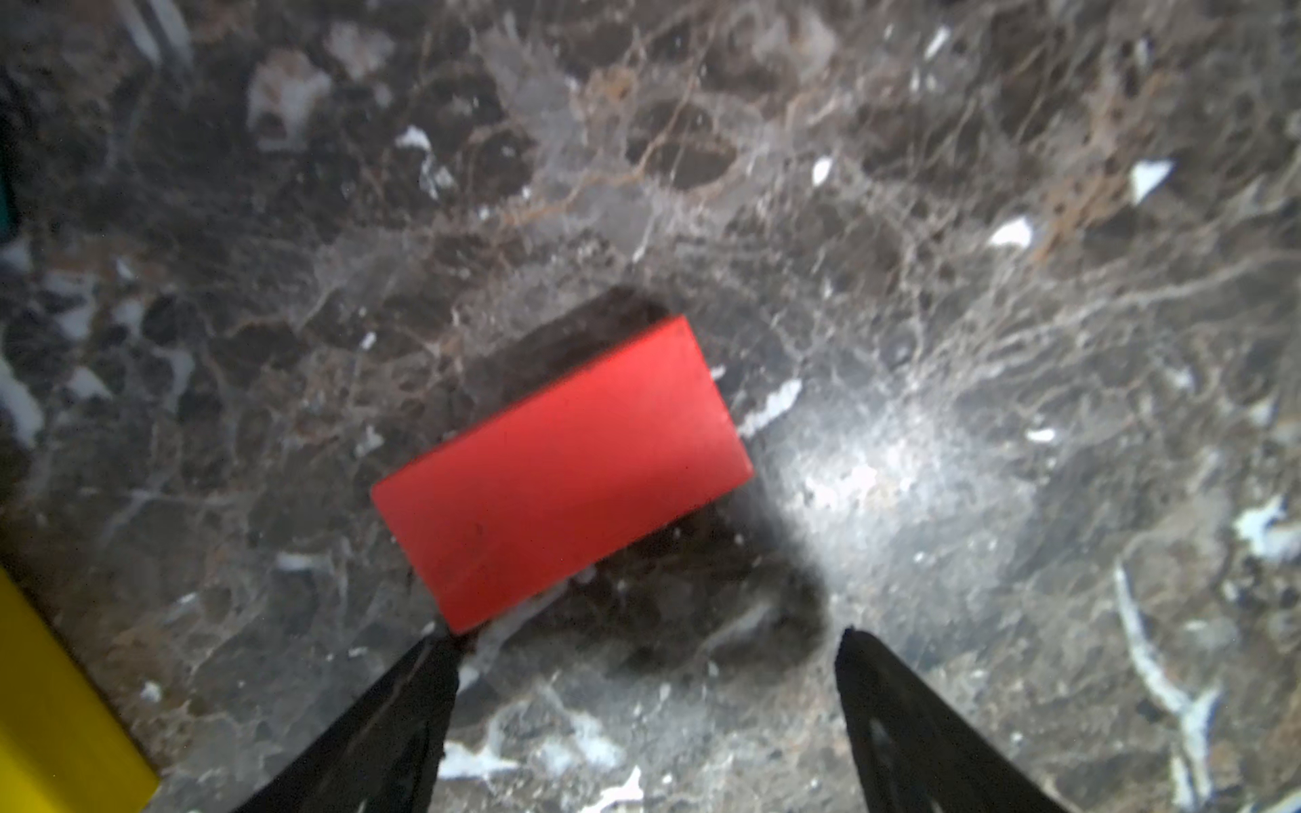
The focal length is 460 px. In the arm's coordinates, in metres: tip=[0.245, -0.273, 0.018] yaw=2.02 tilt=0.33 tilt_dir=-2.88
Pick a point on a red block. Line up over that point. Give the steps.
Red block: pixel (562, 472)
Where the gripper would land: (638, 637)
Error right in the image ~ -0.014 m
Error up in the image ~ 0.041 m
Image right, in the arm's axes = (cos(yaw), sin(yaw)) = (cos(2.02), sin(2.02)) = (-0.434, 0.901)
Image up, in the arm's axes = (-sin(yaw), cos(yaw)) = (-0.901, -0.434)
Move = error right * image right + error up * image up = -0.014 * (-0.434, 0.901) + 0.041 * (-0.901, -0.434) = (-0.031, -0.030) m
New position = tip + move = (0.245, -0.273) + (-0.031, -0.030) = (0.214, -0.303) m
Length of the move = sqrt((-0.031)**2 + (-0.030)**2) = 0.043 m
Lined up already (within 0.02 m)? 0.043 >= 0.02, so no
